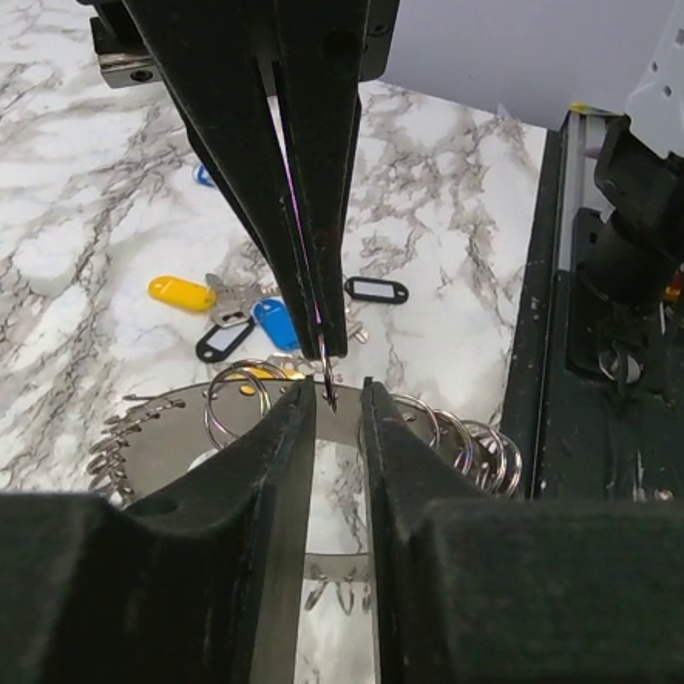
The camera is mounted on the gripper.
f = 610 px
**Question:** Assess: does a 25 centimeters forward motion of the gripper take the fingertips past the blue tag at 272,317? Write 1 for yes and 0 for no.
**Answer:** 1

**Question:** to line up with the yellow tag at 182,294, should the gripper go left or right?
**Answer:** Left

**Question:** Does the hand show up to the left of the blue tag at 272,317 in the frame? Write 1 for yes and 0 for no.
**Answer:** 0

